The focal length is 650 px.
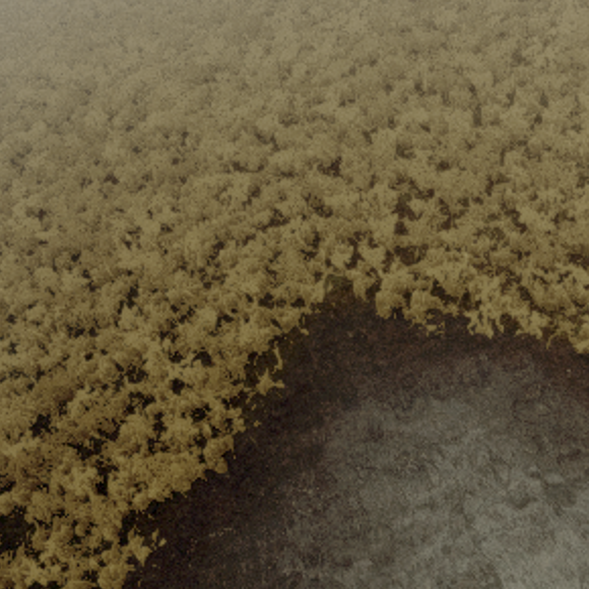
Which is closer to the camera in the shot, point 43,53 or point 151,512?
point 151,512

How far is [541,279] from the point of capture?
10.4 metres

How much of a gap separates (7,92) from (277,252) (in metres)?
11.3

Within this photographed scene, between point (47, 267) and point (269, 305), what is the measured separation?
16.6 ft

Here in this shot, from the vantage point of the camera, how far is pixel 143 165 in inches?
555

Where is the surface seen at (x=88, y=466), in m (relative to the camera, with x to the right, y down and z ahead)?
(-3.07, 2.44, 9.81)

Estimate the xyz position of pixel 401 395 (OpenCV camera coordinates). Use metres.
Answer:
(1.41, 1.31, 9.93)

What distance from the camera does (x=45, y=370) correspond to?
37.6ft

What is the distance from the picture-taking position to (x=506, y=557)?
8.60 meters

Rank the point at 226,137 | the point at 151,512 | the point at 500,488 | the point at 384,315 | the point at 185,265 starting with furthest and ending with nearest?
the point at 226,137 > the point at 185,265 > the point at 384,315 > the point at 151,512 > the point at 500,488

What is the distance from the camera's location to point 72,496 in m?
9.80

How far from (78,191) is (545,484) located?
10.5 metres

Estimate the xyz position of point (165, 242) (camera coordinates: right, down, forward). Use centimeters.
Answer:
(-257, -105, 1257)

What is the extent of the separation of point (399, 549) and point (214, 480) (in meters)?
2.57

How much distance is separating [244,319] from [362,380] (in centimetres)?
226

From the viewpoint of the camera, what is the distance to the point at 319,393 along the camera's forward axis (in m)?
10.2

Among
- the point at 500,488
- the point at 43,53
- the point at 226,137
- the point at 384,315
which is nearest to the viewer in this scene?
the point at 500,488

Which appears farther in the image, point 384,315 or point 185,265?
point 185,265

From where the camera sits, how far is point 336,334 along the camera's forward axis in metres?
10.7

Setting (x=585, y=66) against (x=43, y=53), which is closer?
(x=585, y=66)

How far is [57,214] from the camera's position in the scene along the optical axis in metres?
13.5

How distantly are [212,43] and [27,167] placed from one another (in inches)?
226

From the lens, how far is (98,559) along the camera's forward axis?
938 cm
